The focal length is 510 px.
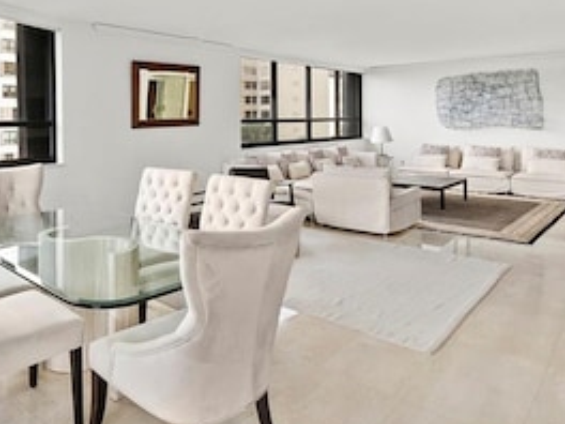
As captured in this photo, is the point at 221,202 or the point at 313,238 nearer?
the point at 221,202

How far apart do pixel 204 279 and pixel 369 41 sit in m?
5.83

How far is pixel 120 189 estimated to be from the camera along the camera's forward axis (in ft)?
17.9

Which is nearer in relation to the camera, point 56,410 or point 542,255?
point 56,410

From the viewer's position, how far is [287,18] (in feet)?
16.4

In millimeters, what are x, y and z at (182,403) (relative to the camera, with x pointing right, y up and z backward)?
(-349, -603, -1766)

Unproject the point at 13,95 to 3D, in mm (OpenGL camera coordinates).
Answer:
(-2538, 1079, -4314)

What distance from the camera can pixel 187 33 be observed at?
5.61 metres

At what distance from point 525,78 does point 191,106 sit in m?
5.71

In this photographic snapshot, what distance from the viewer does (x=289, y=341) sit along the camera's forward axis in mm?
3164

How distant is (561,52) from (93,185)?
739 cm

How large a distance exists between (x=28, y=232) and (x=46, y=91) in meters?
2.40

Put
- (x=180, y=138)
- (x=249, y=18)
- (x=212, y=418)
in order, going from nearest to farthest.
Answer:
1. (x=212, y=418)
2. (x=249, y=18)
3. (x=180, y=138)

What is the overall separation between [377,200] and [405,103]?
4819 millimetres

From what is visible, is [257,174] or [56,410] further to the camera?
[257,174]

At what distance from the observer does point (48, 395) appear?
2.39 m

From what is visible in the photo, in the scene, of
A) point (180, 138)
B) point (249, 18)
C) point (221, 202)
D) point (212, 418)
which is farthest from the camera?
point (180, 138)

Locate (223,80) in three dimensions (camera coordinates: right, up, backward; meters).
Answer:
(-0.85, 1.82, -6.84)

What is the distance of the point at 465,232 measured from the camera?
6.12 metres

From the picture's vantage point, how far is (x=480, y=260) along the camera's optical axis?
5.02m

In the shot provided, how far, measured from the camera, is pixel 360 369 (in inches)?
115

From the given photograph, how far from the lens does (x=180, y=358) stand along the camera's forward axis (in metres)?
1.72

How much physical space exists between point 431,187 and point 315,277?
11.1 ft
